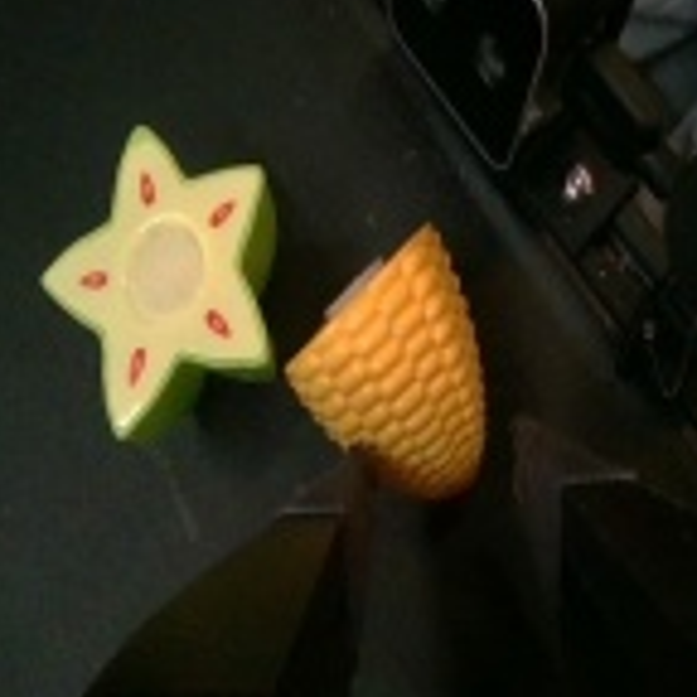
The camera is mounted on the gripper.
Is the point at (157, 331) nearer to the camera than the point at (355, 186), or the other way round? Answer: point at (157, 331)
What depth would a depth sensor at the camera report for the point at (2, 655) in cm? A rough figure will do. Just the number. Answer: 19
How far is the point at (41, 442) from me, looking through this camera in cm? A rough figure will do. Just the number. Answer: 20
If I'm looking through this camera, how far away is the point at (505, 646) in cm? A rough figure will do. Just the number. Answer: 17
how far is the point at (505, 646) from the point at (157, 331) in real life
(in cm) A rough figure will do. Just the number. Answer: 9
